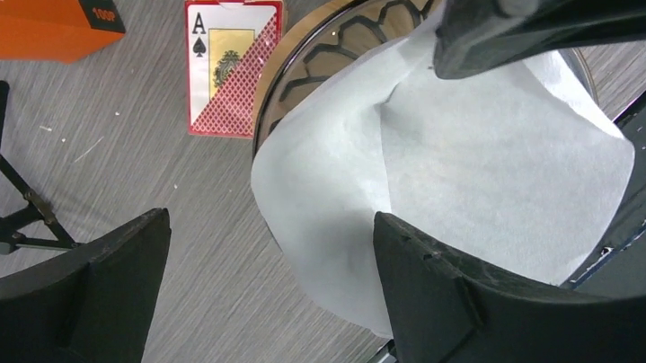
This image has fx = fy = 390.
### would 4 cm of forward travel leave the gripper short of the orange filter box seen at (x=0, y=6)
Return a boolean.
True

### State whether the orange filter box seen at (x=0, y=6) appears left or right of the gripper. Reply in plain English.
Looks like left.

